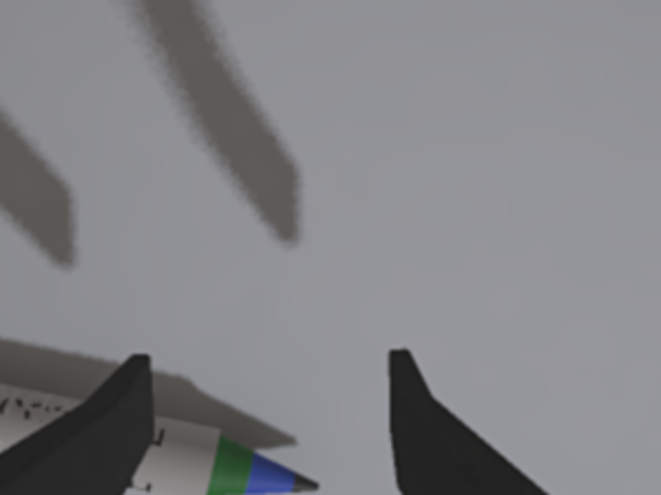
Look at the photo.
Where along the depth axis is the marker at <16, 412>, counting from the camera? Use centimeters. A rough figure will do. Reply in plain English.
The marker at <16, 412> appears at a camera distance of 17 centimeters.

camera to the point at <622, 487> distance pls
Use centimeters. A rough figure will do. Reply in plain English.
From where the picture was taken, the point at <622, 487> is about 20 centimeters away.

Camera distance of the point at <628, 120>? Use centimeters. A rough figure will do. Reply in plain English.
The point at <628, 120> appears at a camera distance of 18 centimeters.

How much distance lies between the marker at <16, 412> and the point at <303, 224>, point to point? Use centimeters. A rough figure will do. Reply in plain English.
The distance separating the marker at <16, 412> and the point at <303, 224> is roughly 7 centimeters.

